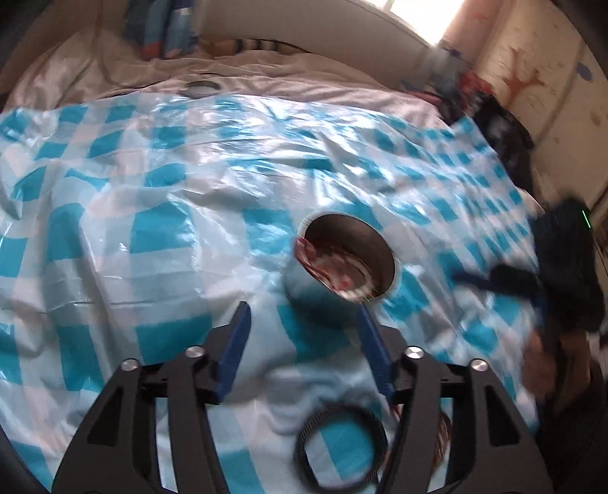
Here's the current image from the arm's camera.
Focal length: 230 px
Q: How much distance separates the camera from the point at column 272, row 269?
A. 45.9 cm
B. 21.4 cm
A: B
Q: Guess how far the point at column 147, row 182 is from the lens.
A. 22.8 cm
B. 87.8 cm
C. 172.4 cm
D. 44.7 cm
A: A
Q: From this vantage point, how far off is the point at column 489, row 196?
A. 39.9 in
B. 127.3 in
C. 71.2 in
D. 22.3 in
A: D
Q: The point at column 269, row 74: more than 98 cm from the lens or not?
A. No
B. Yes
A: A
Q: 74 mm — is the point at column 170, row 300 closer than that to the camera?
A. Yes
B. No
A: B
